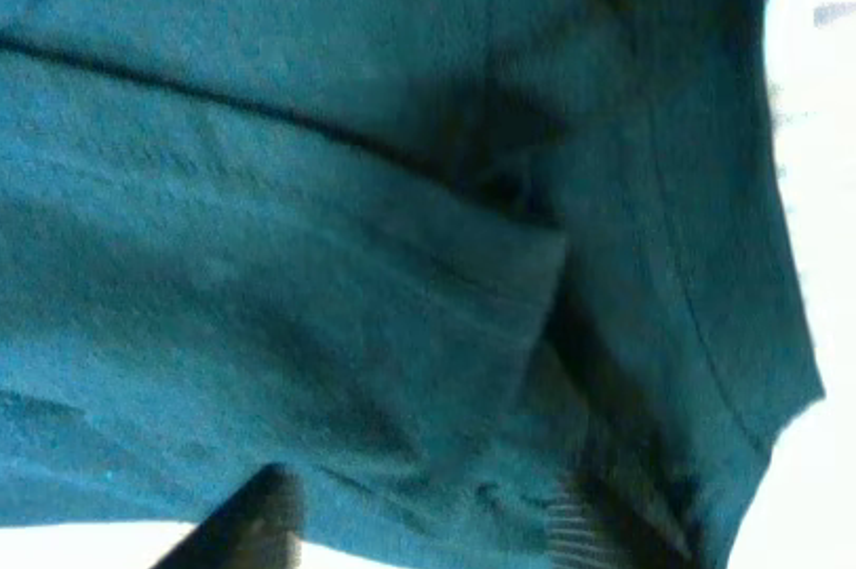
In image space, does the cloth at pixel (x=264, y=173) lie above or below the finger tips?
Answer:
above
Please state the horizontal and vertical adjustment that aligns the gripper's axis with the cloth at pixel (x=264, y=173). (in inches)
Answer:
1.0 in left, 1.4 in up
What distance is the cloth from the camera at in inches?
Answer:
4.5 in
